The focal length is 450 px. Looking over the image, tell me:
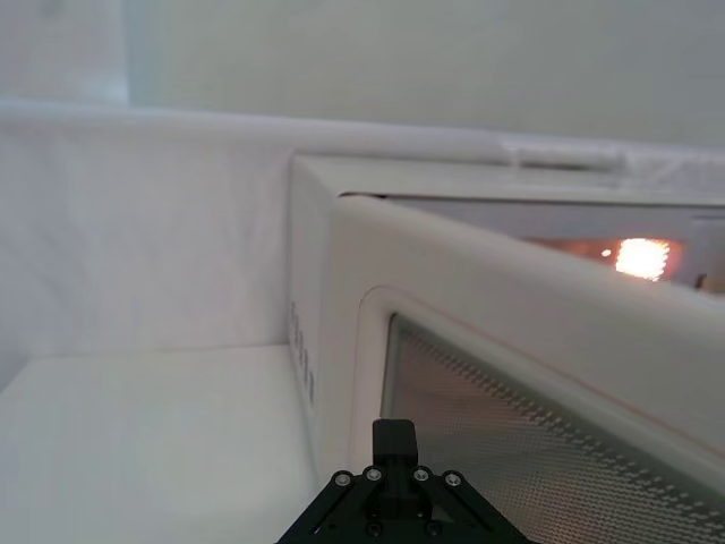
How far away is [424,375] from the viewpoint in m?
0.244

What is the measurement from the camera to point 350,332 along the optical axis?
28.3 cm

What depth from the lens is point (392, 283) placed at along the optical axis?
0.803 feet

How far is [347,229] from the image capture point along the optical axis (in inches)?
10.49

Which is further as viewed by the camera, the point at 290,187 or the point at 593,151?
the point at 593,151

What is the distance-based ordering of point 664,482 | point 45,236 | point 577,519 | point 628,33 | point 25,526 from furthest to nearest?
point 628,33, point 45,236, point 25,526, point 577,519, point 664,482

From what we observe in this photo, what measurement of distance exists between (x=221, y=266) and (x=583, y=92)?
2.103ft

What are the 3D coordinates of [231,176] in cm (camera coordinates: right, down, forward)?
(-15.8, -11.3, 52.6)

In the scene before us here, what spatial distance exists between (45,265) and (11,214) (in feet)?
0.208

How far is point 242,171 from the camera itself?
0.527 m

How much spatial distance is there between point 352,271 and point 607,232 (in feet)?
0.637

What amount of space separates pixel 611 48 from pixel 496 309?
2.452 feet

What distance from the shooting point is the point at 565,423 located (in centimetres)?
17.5

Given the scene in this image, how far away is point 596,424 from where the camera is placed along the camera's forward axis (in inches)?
6.41

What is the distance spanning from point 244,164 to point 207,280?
0.152 metres

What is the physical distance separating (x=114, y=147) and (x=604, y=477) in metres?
0.526

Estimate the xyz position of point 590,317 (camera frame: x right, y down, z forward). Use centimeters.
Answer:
(7.8, 1.6, 15.6)

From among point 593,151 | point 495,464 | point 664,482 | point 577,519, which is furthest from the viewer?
point 593,151

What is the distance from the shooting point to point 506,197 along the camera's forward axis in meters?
0.298

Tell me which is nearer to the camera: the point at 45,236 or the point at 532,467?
the point at 532,467

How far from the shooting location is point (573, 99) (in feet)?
2.420

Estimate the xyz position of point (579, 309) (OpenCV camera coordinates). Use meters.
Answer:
(0.075, 0.013, 0.158)

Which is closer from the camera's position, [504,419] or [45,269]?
[504,419]
